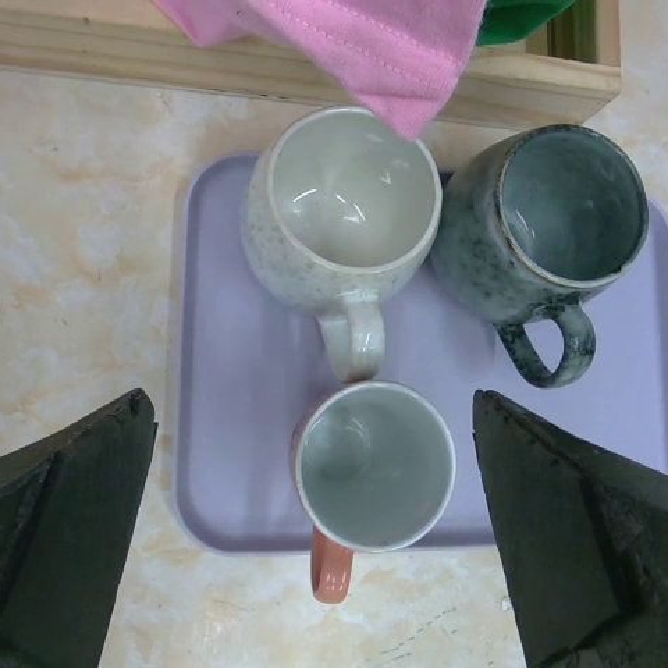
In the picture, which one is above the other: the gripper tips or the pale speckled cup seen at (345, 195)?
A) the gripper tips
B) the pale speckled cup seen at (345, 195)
B
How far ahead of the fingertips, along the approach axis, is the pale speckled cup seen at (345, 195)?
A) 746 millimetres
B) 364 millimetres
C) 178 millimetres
C
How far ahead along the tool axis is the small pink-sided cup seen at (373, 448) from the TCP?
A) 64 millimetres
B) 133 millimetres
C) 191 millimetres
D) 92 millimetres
A
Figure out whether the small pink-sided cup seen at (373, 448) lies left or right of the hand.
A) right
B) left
A
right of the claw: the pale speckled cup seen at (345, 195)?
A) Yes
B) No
A
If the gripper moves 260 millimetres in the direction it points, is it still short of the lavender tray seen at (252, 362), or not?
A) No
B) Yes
A
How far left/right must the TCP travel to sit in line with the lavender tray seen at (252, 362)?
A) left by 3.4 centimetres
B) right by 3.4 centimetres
A
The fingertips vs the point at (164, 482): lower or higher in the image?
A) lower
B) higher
B
